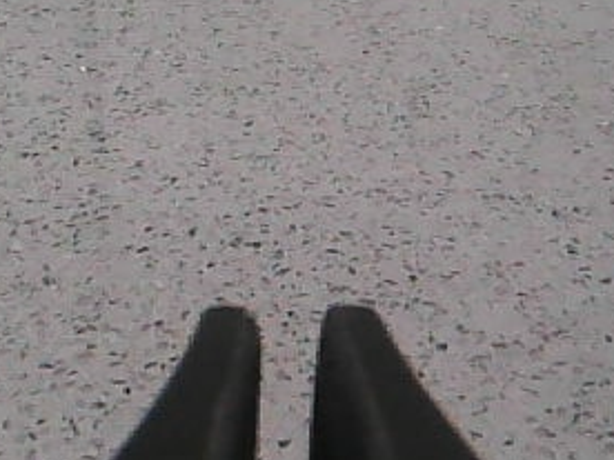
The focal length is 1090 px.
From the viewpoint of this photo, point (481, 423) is 213 millimeters away.
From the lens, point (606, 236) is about 262 millimeters away.
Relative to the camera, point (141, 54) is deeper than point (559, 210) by 55 millimeters.
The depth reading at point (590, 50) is 342 millimeters.
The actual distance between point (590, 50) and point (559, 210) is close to 93 millimeters.
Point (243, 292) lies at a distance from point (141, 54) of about 114 millimeters.
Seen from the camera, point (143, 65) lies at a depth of 320 millimeters.
